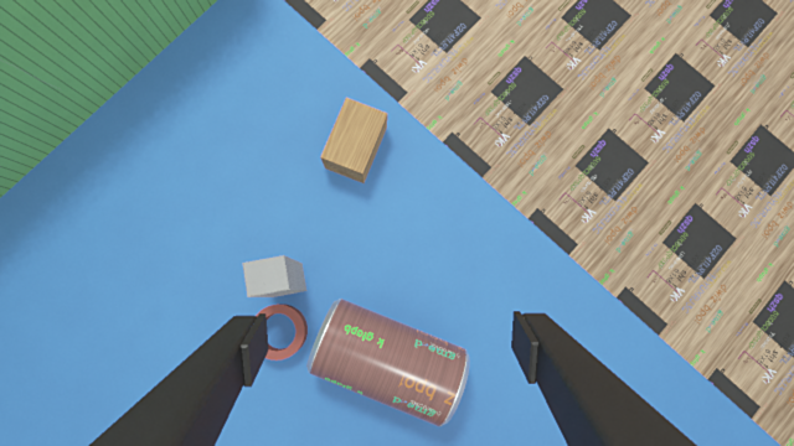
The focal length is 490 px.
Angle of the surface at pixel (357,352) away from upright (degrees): 89°
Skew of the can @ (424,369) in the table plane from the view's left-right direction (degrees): 22°
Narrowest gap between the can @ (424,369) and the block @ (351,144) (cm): 11 cm
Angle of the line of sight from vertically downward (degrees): 9°
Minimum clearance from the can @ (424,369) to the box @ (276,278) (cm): 3 cm
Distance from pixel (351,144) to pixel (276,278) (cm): 14 cm
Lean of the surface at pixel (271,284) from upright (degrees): 89°
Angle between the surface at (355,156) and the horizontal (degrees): 0°
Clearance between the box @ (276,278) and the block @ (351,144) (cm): 9 cm
